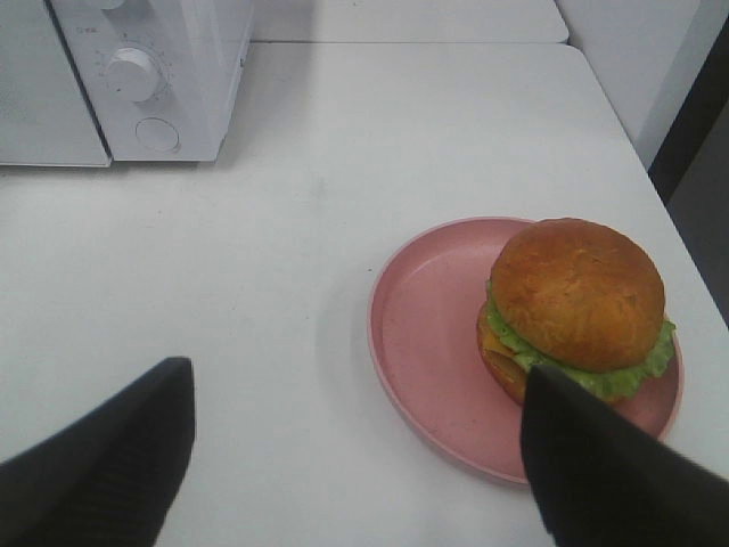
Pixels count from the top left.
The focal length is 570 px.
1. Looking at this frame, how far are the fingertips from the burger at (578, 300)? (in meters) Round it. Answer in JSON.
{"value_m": 0.24}
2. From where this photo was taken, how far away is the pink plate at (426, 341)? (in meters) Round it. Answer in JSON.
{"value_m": 0.40}
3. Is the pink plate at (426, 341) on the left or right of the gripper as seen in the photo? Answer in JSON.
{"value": "right"}
